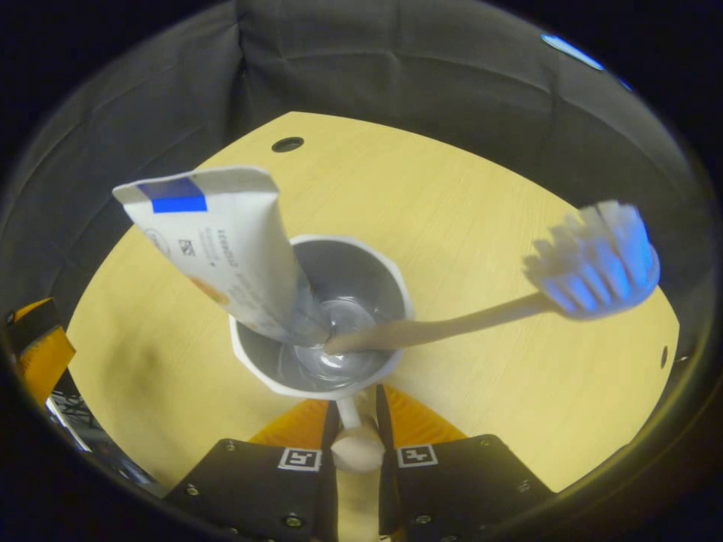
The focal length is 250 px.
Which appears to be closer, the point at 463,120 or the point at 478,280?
the point at 478,280

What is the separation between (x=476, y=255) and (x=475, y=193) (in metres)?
0.117

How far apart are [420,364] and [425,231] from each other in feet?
0.522

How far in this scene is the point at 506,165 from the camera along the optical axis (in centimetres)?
36.9

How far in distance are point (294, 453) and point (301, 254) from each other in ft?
0.352

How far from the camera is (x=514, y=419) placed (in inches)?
6.17

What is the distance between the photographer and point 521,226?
0.867 feet

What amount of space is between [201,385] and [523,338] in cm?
33.3

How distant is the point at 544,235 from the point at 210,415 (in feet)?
1.536

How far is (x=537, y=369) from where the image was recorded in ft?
0.589

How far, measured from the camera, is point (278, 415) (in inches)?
6.74

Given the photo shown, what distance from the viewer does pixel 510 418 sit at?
159 millimetres

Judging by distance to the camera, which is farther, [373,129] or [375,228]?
[373,129]

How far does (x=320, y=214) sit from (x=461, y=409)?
27.9 cm

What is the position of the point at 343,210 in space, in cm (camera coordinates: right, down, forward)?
(-2.1, -8.1, 27.6)

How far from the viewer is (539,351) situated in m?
0.189

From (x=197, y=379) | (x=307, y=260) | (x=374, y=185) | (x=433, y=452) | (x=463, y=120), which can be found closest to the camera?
(x=433, y=452)

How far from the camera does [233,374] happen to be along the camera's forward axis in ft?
0.617

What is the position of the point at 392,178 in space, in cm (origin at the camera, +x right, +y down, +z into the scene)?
(4.2, -14.1, 30.2)

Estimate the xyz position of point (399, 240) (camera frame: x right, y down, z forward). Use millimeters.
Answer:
(41, -37, 255)

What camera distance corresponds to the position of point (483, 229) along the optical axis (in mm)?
260

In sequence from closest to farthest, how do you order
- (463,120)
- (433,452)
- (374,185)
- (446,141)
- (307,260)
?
(433,452)
(307,260)
(374,185)
(463,120)
(446,141)

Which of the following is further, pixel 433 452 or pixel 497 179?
pixel 497 179
